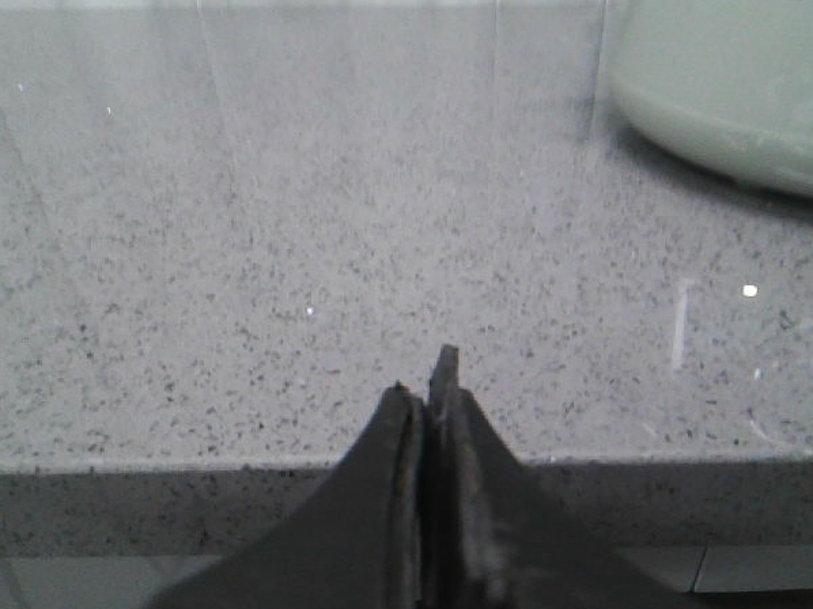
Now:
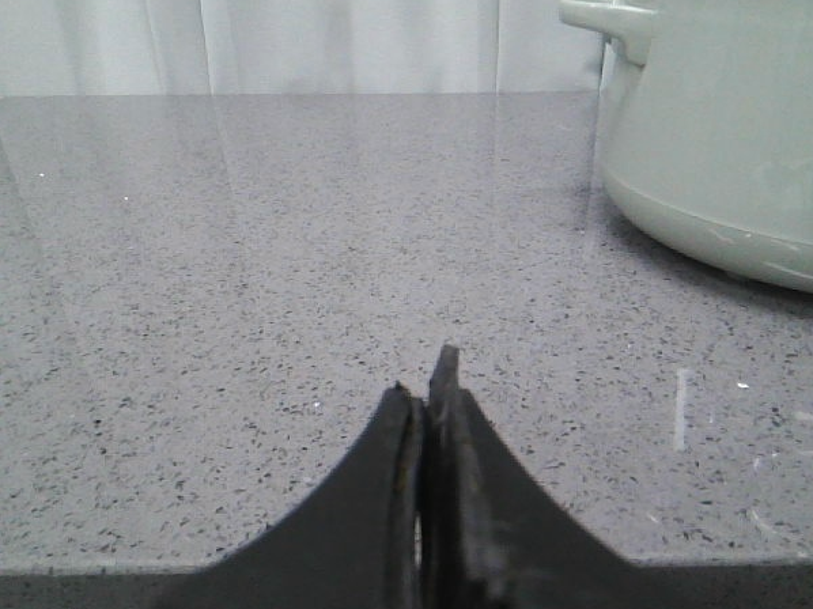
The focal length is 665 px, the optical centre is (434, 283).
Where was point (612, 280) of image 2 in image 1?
[617, 189]
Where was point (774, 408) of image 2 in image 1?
[782, 312]
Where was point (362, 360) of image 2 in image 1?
[356, 268]
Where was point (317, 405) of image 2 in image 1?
[310, 311]
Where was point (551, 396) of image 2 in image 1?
[552, 302]
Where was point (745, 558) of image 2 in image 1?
[750, 454]
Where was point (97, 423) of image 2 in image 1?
[82, 328]
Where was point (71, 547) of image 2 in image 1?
[58, 446]
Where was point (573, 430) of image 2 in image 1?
[574, 334]
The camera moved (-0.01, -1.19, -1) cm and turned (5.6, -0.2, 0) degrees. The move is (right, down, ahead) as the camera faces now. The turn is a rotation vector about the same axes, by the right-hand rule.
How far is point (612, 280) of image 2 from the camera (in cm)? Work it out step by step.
In image 1: (617, 189)
Lens distortion: small
Without the rotation = (617, 189) rotated by (-5.6, 0.2, 0) degrees = (618, 255)
Parallax in y = 255 − 280 = -25 px
Pixels from centre = 255 − 283 = -28 px
Depth = (focal length × move down − pixels from centre × move ahead) ÷ parallax = (665 × (-1.19) − (-28) × (-1)) ÷ (-25) = (-791.35 − 28) ÷ (-25) = -819.35 ÷ (-25) = 32.8 cm
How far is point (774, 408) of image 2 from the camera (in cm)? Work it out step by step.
In image 1: (782, 312)
Lens distortion: small
Without the rotation = (782, 312) rotated by (-5.6, 0.2, 0) degrees = (788, 378)
Parallax in y = 378 − 408 = -30 px
Pixels from centre = 378 − 283 = 95 px
Depth = (focal length × move down − pixels from centre × move ahead) ÷ parallax = (665 × (-1.19) − 95 × (-1)) ÷ (-30) = (-791.35 − (-95)) ÷ (-30) = -696.35 ÷ (-30) = 23.2 cm
